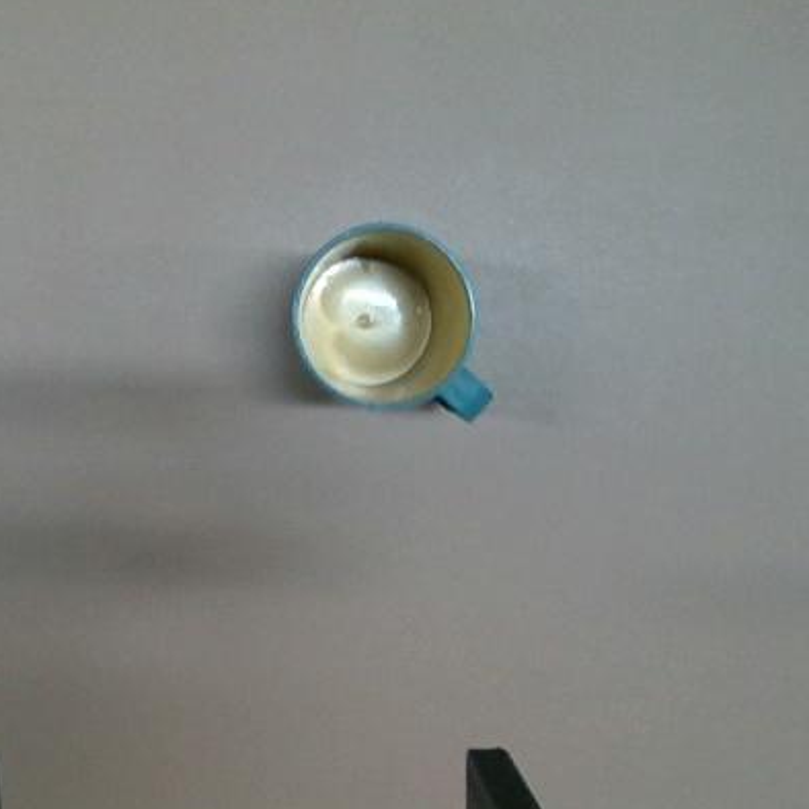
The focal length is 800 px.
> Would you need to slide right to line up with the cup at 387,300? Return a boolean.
True
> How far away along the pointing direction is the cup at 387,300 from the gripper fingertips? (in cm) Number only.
29.3
